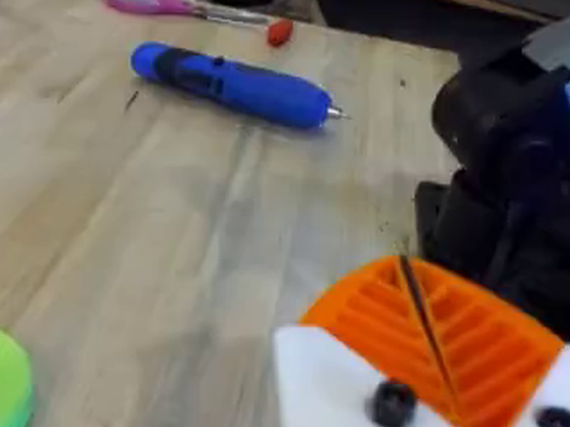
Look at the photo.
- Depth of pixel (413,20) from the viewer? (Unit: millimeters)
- 1659 mm
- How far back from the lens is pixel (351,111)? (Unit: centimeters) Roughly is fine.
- 70 cm
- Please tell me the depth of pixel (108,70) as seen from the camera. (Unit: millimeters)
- 683 mm
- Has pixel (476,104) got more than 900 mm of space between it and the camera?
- no
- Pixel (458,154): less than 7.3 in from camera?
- no
